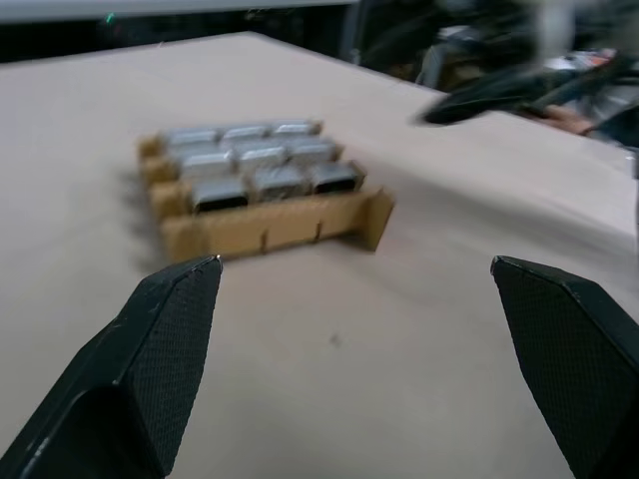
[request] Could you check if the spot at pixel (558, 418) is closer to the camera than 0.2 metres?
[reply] yes
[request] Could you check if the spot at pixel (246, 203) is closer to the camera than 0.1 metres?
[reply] no
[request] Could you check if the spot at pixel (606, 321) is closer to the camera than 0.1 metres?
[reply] yes
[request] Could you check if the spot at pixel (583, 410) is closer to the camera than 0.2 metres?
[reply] yes
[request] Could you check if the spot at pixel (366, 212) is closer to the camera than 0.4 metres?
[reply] yes
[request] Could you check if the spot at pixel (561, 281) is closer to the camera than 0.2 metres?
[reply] yes
